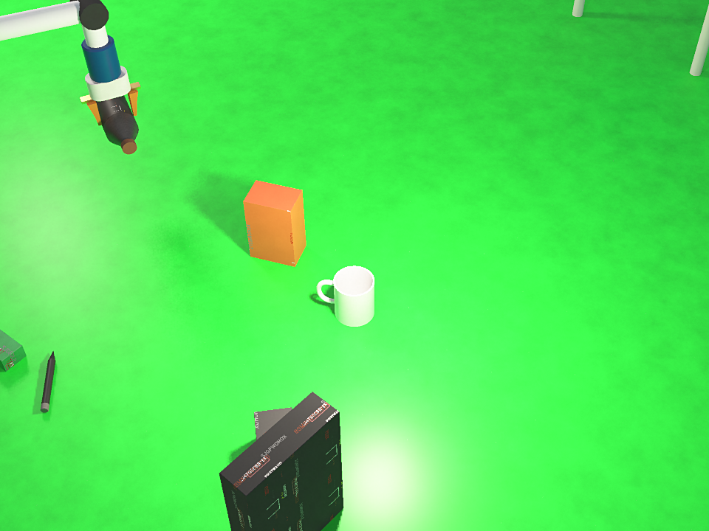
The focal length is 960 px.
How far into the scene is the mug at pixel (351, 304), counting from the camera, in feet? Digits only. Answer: 6.1
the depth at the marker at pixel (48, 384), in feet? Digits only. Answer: 5.9
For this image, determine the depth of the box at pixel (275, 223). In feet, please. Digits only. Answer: 6.3
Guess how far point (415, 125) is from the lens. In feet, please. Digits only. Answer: 7.6
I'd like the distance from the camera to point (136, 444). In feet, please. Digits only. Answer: 5.6
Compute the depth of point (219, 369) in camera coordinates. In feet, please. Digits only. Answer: 6.0
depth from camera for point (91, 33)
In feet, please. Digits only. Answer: 6.0
